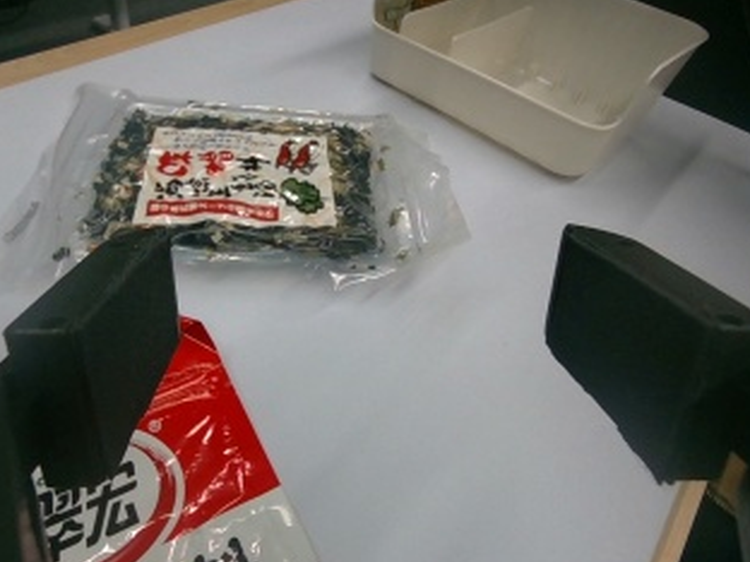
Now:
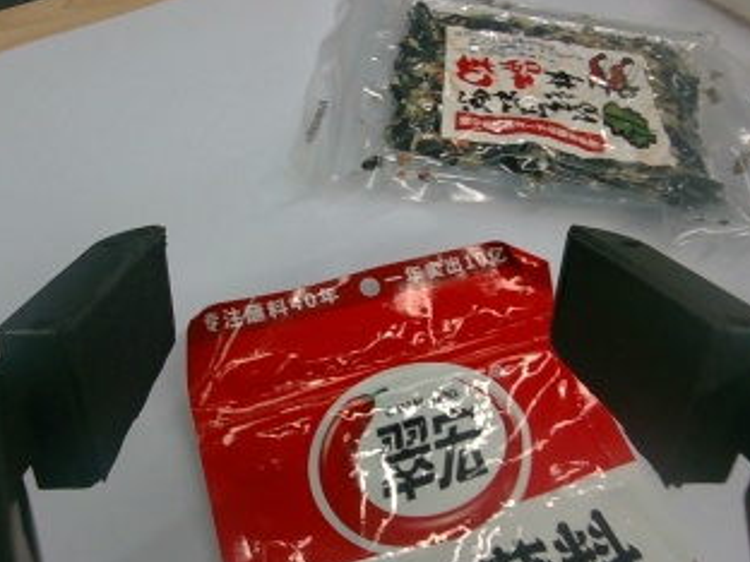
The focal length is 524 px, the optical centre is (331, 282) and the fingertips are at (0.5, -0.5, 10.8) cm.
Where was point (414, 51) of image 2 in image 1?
[122, 152]
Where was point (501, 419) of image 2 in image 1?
[156, 469]
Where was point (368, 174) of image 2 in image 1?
[57, 264]
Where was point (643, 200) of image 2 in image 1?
[305, 257]
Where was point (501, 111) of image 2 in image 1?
[191, 196]
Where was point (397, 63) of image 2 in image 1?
[104, 163]
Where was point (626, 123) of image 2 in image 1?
[300, 195]
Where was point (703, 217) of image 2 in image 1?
[355, 265]
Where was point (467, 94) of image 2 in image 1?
[162, 184]
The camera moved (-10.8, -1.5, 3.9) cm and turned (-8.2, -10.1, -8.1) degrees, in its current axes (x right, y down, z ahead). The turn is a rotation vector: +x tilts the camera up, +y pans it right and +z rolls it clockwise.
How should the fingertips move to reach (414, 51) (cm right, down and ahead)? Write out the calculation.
Same point in image 1: (122, 152)
Lens distortion: small
Corrected for the turn = (122, 152) rotated by (8.2, 10.1, 8.1) degrees = (241, 56)
Shift in x = 241 - 414 = -173 px
Pixels from centre = 241 - 331 = -90 px
Depth = (focal length * move right - pixels from centre * move ahead) / shift = (524 * (-10.8) - (-90) * 3.9) / (-173) = (-5659.2 - (-351)) / (-173) = -5308.2 / (-173) = 30.7 cm
Right of the camera = (x - centre x) * depth / focal length = (414 - 331) * 30.7 / 524 = 4.9 cm
Down from the camera = (y - centre y) * depth / focal length = (51 - 282) * 30.7 / 524 = -13.5 cm
Offset = (right, down, depth) - fingertips = (4.9, -13.5, 30.7) - (0.5, -0.5, 10.8) = (4.4, -13.0, 19.9) cm
Would closing now pinch that exact spot? no
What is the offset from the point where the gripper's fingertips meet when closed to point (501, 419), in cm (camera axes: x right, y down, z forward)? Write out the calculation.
Same point in image 1: (156, 469)
Lens distortion: small
Corrected for the turn = (156, 469) rotated by (8.2, 10.1, 8.1) degrees = (241, 364)
Shift in x = 241 - 501 = -260 px
Pixels from centre = 241 - 331 = -90 px
Depth = (focal length * move right - pixels from centre * move ahead) / shift = (524 * (-10.8) - (-90) * 3.9) / (-260) = (-5659.2 - (-351)) / (-260) = -5308.2 / (-260) = 20.4 cm
Right of the camera = (x - centre x) * depth / focal length = (501 - 331) * 20.4 / 524 = 6.6 cm
Down from the camera = (y - centre y) * depth / focal length = (419 - 282) * 20.4 / 524 = 5.3 cm
Offset = (right, down, depth) - fingertips = (6.6, 5.3, 20.4) - (0.5, -0.5, 10.8) = (6.1, 5.8, 9.6) cm
Would closing now pinch that exact spot? no
